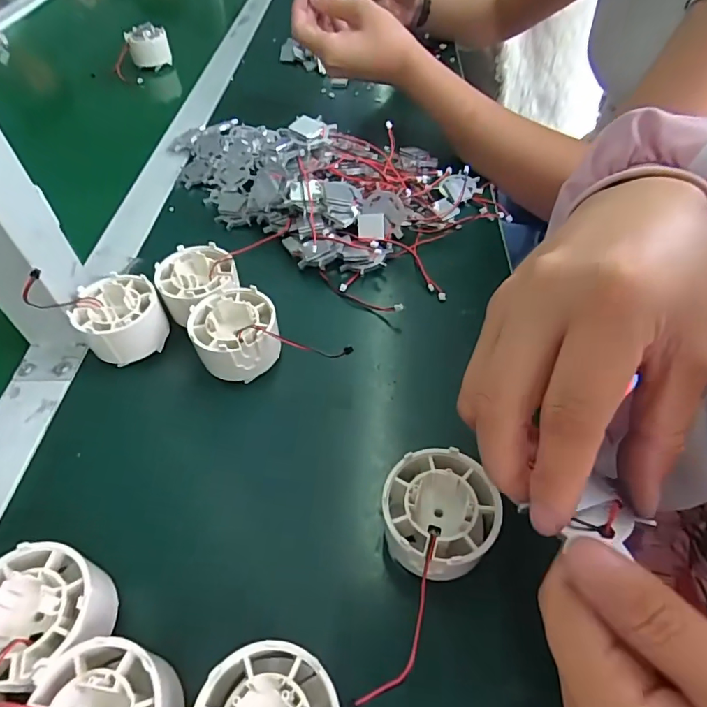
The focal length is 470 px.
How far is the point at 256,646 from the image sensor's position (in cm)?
18.0

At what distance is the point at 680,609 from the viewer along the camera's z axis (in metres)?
0.13

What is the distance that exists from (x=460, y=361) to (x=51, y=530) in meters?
0.25

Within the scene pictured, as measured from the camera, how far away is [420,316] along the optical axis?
1.104 ft

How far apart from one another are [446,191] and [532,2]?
43.5 centimetres

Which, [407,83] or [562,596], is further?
[407,83]

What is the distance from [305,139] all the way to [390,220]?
0.10 meters

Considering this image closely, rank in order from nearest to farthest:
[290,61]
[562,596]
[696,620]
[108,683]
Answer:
[696,620], [562,596], [108,683], [290,61]

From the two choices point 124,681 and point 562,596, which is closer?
point 562,596

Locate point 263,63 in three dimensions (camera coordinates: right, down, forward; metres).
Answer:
(-0.126, -0.408, 0.666)

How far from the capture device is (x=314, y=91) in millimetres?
606

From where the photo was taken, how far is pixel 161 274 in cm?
31.9

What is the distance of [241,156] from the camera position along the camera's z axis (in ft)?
1.51

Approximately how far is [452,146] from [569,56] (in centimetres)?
52.3

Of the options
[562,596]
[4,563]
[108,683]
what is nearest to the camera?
[562,596]

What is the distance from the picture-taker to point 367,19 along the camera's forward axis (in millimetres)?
422

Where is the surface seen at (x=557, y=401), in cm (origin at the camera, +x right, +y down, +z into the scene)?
(6.1, 1.4, 14.2)

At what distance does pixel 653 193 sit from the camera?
0.19 m

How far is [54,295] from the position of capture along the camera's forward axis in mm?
295

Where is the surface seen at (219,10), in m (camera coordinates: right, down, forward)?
(-0.623, -1.590, 2.196)

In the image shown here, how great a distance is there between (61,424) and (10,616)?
0.11 metres

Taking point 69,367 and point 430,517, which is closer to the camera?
point 430,517

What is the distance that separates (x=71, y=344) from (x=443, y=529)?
0.889 ft
